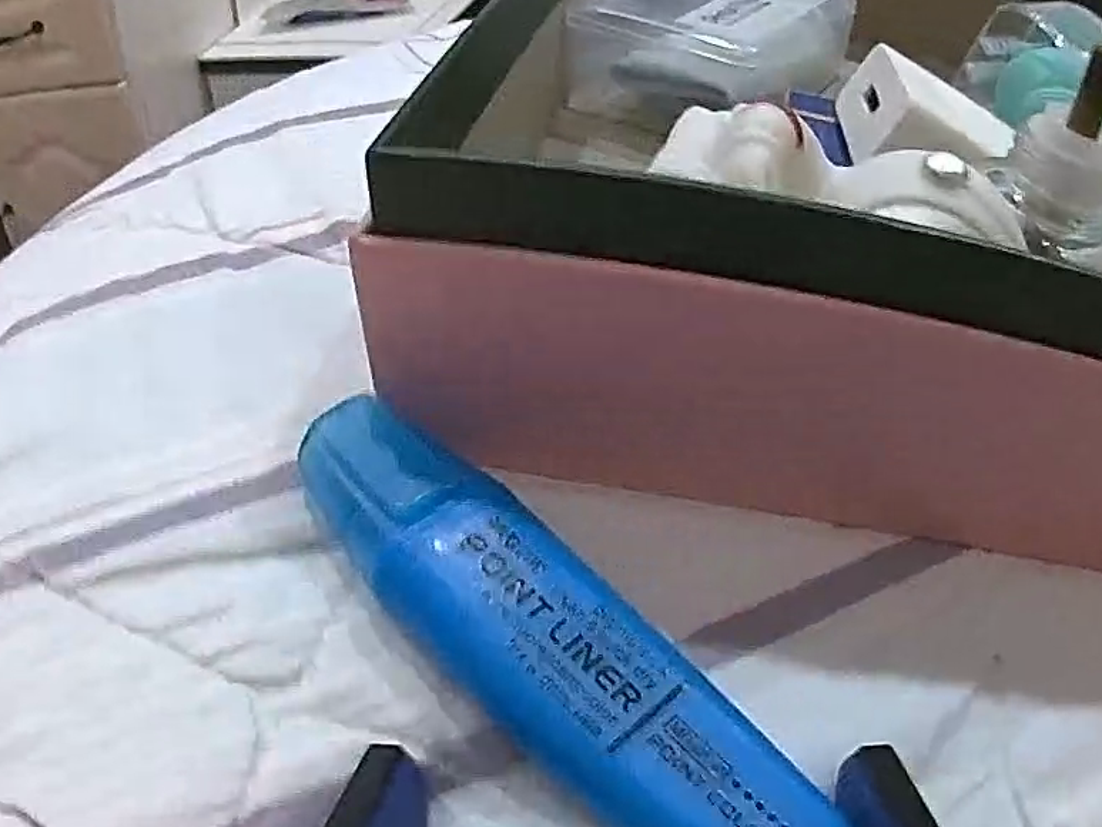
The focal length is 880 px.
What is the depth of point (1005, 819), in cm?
11.8
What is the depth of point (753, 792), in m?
0.108
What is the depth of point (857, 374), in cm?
12.2
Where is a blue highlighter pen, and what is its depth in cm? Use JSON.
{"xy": [575, 676], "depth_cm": 11.5}
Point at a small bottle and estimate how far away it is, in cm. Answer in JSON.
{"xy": [1067, 167], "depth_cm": 13.7}
